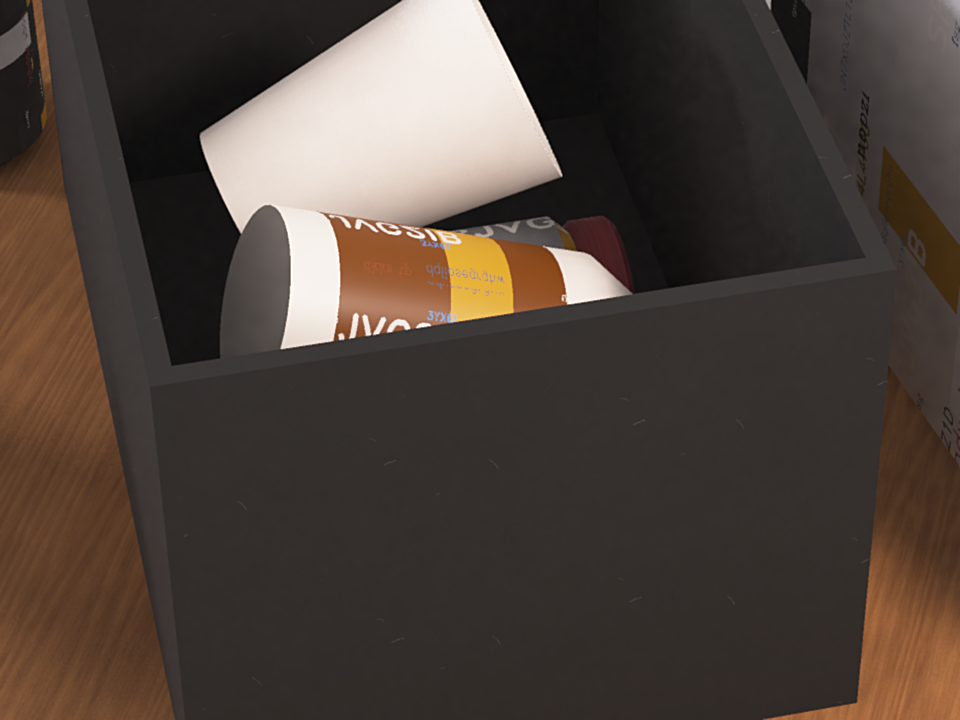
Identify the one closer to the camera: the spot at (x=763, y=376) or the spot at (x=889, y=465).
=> The spot at (x=763, y=376), it seems.
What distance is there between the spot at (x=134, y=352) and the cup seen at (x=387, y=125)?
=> ~144 mm
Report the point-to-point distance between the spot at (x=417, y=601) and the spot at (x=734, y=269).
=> About 175 mm, straight-line.
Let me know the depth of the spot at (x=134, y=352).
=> Close to 907 mm.
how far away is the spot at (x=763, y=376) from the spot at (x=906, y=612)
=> Just about 155 mm.
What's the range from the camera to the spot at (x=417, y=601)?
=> Roughly 934 mm.
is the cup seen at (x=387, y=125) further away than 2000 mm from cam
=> No
